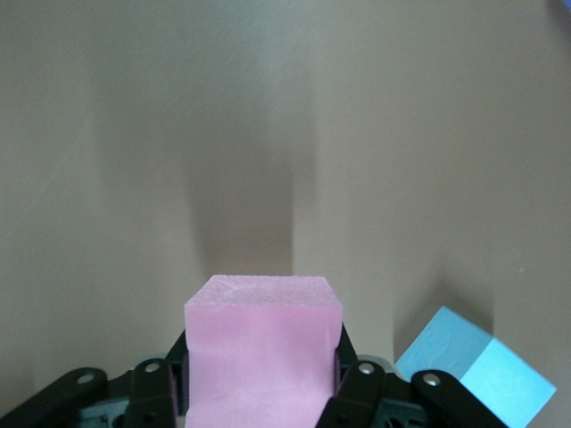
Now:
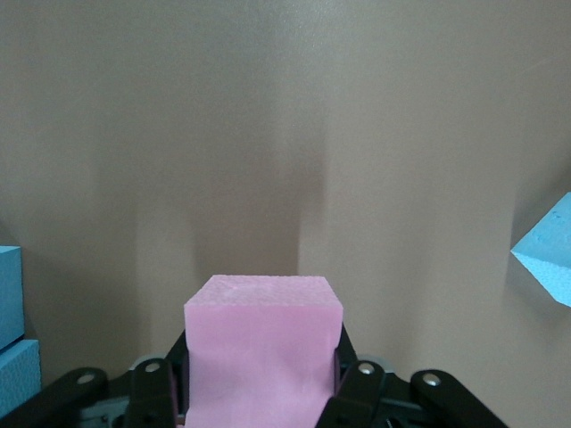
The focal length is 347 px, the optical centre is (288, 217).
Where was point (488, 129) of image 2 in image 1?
[357, 261]
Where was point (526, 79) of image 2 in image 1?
[387, 212]
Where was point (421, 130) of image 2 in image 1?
[293, 270]
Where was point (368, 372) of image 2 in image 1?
on the gripper
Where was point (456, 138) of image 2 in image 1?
[327, 273]
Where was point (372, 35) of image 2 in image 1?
[234, 193]
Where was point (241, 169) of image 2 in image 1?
[127, 326]
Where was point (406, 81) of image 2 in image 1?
[272, 229]
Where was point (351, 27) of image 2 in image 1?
[213, 188]
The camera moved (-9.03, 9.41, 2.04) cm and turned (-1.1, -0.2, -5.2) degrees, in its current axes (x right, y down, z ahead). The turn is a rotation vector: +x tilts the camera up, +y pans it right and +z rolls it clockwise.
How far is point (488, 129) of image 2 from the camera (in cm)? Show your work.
Same point in image 1: (357, 261)
Lens distortion: small
With the camera's turn undone = (357, 261) rotated by (1.1, 0.2, 5.2) degrees = (354, 260)
Disparity in x = 354 − 488 = -134 px
Pixels from centre = 354 − 288 = 66 px
Depth = (focal length × move right − pixels from centre × move ahead) / disparity = (347 × (-9.03) − 66 × 2.04) / (-134) = (-3133.41 − 134.64) / (-134) = -3268.05 / (-134) = 24.4 cm
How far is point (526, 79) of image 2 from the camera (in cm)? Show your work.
Same point in image 1: (387, 212)
Lens distortion: small
With the camera's turn undone = (387, 212) rotated by (1.1, 0.2, 5.2) degrees = (389, 214)
Disparity in x = 389 − 526 = -137 px
Pixels from centre = 389 − 288 = 101 px
Depth = (focal length × move right − pixels from centre × move ahead) / disparity = (347 × (-9.03) − 101 × 2.04) / (-137) = (-3133.41 − 206.04) / (-137) = -3339.45 / (-137) = 24.4 cm
